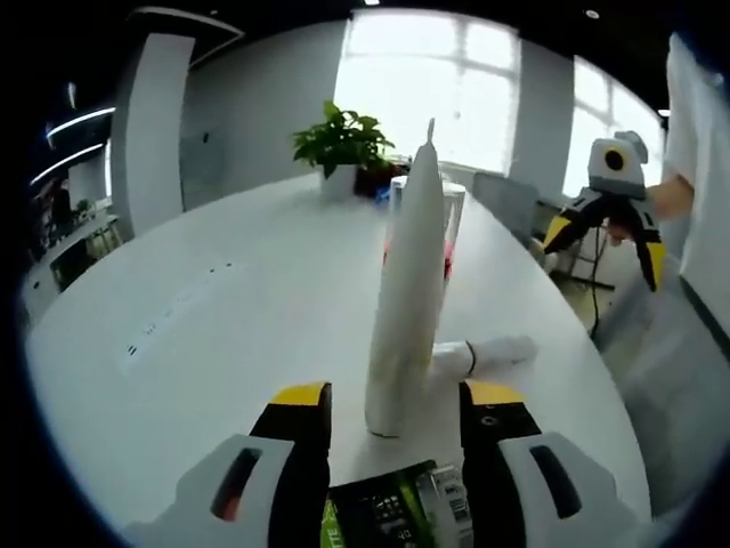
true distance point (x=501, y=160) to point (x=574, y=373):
224 cm.
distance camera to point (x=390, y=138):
193 cm.
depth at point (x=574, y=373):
21 cm.
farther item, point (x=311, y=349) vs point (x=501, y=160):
Point (x=501, y=160).
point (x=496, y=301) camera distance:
33 cm.
